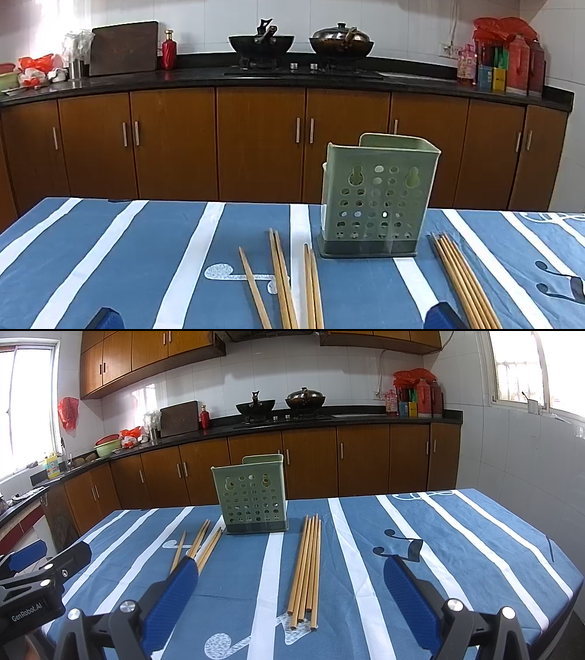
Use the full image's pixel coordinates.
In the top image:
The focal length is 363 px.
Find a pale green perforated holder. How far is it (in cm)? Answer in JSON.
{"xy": [373, 199], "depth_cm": 40.5}
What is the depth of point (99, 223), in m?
0.498
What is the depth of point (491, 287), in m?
0.368
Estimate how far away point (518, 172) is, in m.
1.619
